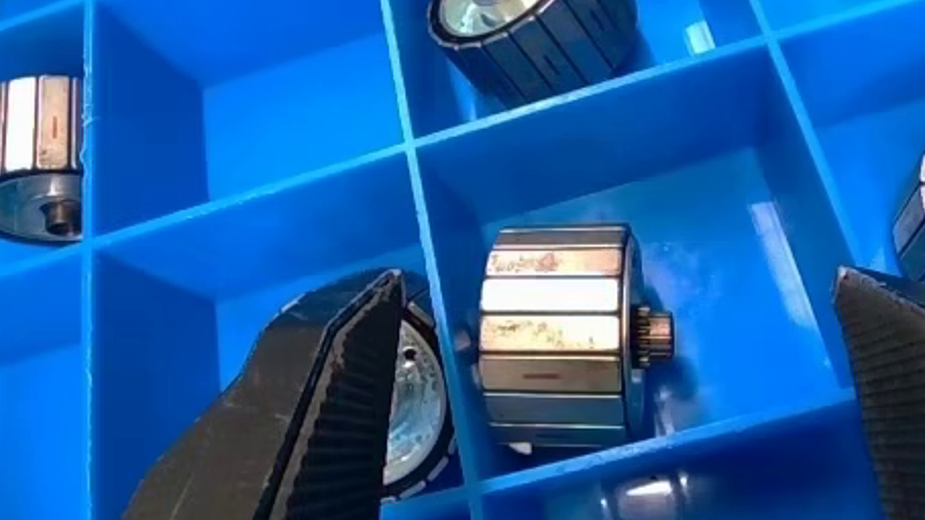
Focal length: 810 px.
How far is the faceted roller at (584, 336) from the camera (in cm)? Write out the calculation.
True span ≈ 2.8 cm
Edge pixels: (479, 336), (673, 336)
Span in pixels = 673 - 479 = 194 px
Distance from the camera = focal length × true span / span in pixels = 810 × 2.8 / 194 = 11.7 cm
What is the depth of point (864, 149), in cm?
14.1
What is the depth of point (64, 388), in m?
0.157
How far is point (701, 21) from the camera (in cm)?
15.7
